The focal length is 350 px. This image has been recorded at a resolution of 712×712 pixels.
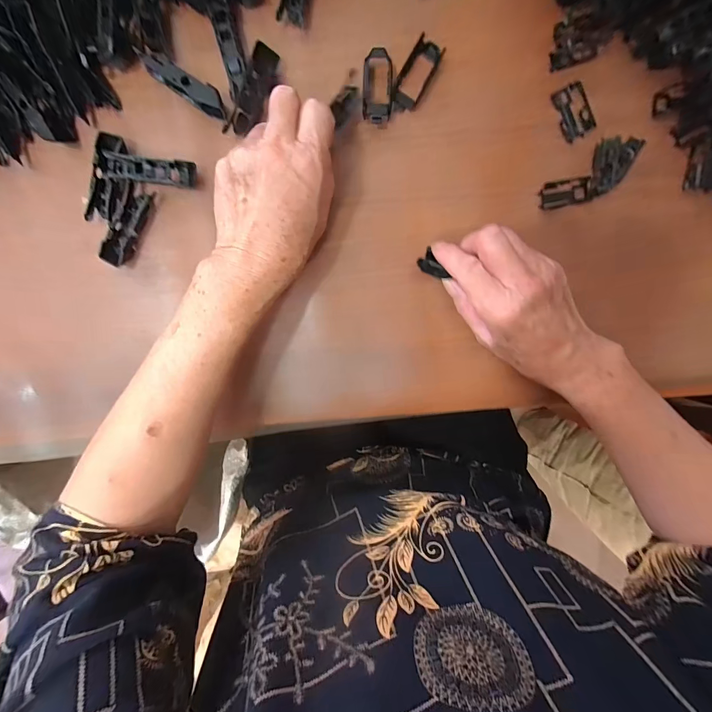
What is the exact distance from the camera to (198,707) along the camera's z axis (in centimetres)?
20.0

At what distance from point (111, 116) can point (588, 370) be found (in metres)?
0.419

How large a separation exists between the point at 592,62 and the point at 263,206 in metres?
0.283

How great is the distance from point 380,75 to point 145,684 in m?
0.414

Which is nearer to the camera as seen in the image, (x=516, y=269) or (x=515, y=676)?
(x=515, y=676)

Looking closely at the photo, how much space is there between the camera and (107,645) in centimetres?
17.8

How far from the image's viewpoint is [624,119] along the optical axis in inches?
11.16

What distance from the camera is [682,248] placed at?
0.308m

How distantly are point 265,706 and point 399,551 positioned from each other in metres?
0.131

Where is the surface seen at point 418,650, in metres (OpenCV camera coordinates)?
(0.037, 0.173, 0.205)

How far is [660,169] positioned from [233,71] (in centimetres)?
34.8

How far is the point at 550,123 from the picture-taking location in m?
0.283

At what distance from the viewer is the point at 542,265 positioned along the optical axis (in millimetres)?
252

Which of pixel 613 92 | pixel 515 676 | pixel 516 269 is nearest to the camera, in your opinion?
pixel 515 676

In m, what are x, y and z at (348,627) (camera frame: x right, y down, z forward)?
(-0.005, 0.175, 0.225)

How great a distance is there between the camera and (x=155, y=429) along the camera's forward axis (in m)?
0.225

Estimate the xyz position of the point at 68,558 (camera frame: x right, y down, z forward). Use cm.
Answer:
(-16.2, 11.4, 19.8)

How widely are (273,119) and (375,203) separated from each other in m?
0.098

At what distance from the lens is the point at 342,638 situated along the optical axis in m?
0.218

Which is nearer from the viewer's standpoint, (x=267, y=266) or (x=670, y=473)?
(x=267, y=266)

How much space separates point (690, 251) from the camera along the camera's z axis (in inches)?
12.16

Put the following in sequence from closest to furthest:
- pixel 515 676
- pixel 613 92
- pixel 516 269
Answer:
pixel 515 676 < pixel 516 269 < pixel 613 92

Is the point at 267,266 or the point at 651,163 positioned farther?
the point at 651,163
